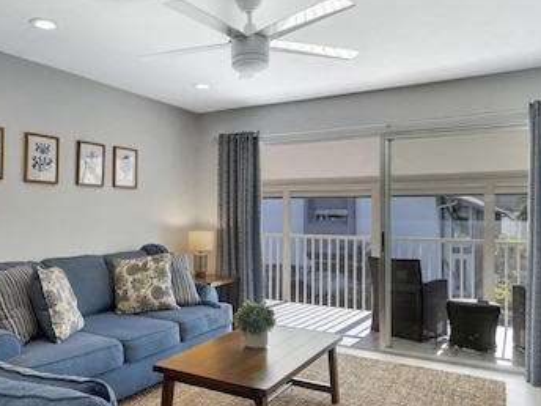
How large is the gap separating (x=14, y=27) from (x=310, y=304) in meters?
4.94

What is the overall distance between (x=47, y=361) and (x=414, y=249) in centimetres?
352

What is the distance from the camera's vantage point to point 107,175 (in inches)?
165

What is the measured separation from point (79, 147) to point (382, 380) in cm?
307

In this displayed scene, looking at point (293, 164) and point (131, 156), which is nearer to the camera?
point (131, 156)

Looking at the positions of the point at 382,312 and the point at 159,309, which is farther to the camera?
the point at 382,312

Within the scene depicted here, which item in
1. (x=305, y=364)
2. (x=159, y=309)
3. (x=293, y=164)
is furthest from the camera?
(x=293, y=164)

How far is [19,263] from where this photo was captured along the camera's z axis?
10.1ft

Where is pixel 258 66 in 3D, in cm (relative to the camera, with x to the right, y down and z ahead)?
(-8, -72, 257)

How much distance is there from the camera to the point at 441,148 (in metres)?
4.59

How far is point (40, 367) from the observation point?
232 cm

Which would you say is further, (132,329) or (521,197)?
(521,197)

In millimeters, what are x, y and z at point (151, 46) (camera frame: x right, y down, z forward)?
(-836, -1081, 3257)

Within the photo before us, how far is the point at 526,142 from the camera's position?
426 centimetres

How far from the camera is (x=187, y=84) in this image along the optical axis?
167 inches

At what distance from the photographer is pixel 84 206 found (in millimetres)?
3958

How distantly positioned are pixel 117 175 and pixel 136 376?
6.62 feet

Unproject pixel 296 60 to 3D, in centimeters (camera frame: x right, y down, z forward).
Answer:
(17, -105, 364)

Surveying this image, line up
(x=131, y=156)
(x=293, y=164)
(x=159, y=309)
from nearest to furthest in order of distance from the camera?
(x=159, y=309), (x=131, y=156), (x=293, y=164)

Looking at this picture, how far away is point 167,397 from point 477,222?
3413mm

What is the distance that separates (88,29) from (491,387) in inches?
146

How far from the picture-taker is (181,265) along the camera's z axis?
4041 millimetres

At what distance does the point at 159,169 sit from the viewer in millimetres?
4858
